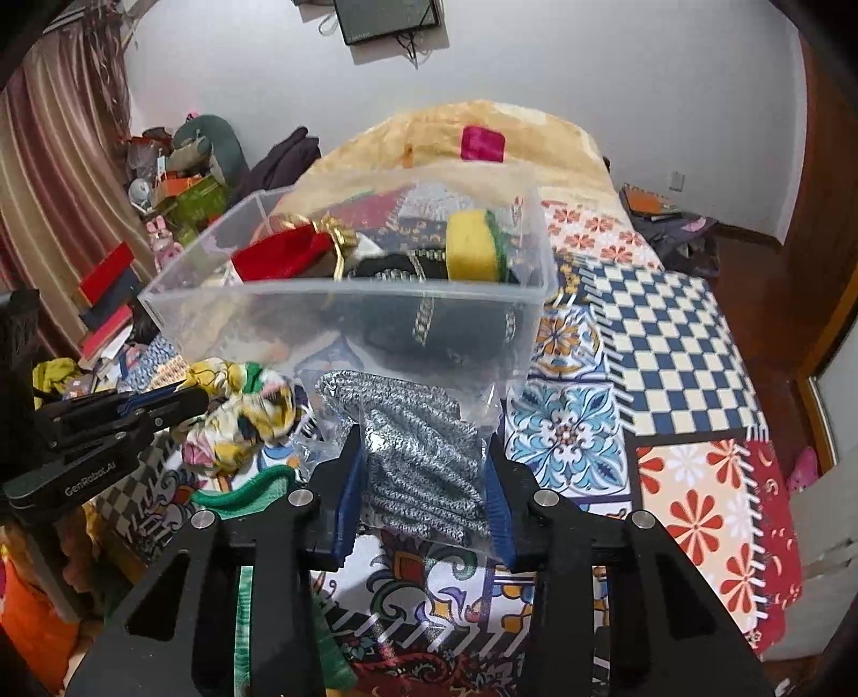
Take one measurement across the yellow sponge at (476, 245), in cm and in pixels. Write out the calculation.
Actual span ≈ 2.5 cm
Edge pixels: (445, 245), (496, 245)
Span in the image = 496 − 445 = 51 px
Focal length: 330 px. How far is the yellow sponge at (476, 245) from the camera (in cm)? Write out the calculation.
Depth = focal length × actual span ÷ span in the image = 330 × 2.5 ÷ 51 = 16.2 cm
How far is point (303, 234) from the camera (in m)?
0.22
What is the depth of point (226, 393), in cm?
17.9
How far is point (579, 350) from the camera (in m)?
0.18
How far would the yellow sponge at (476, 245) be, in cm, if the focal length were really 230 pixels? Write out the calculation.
Depth = focal length × actual span ÷ span in the image = 230 × 2.5 ÷ 51 = 11.3 cm
